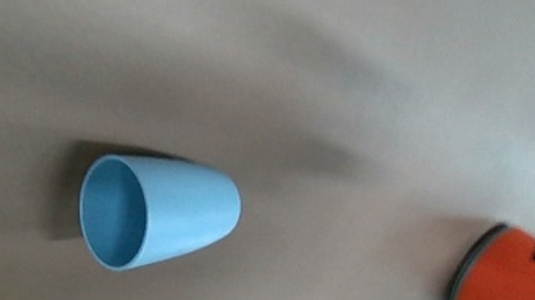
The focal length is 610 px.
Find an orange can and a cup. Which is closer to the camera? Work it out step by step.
Orange can: pixel (509, 297), depth ≈ 86.8 cm
Cup: pixel (150, 211), depth ≈ 38.2 cm
Depths: 38.2 < 86.8
Closer to the camera: cup
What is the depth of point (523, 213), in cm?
99.5
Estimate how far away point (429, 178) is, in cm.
73.8
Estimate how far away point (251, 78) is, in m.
0.479
